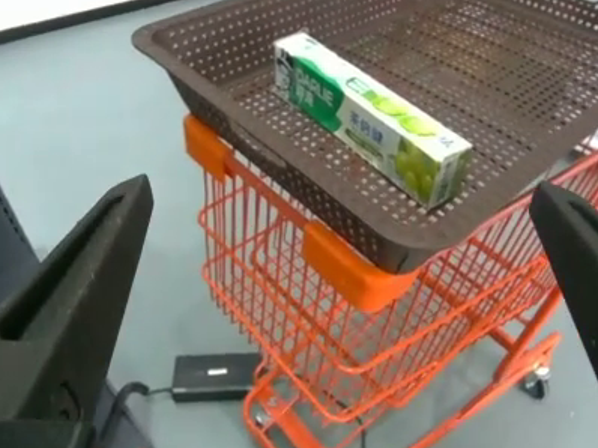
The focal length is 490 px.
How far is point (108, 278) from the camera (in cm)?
9.4
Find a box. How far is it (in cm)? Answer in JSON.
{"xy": [410, 148], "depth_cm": 39.6}
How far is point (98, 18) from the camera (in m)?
2.293
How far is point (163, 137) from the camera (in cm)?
174.1
